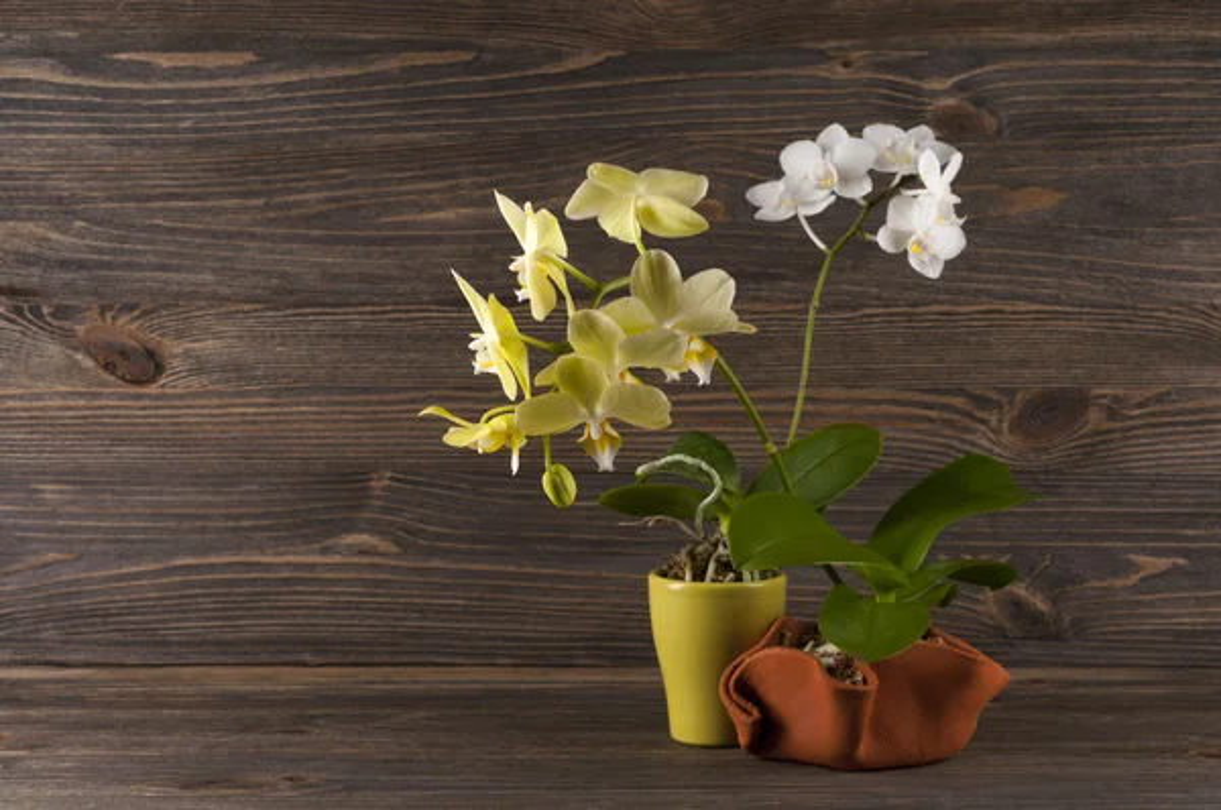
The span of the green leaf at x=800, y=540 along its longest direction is 0.10 m.
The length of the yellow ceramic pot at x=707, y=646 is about 0.09 m.
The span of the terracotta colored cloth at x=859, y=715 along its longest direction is 0.15 m.
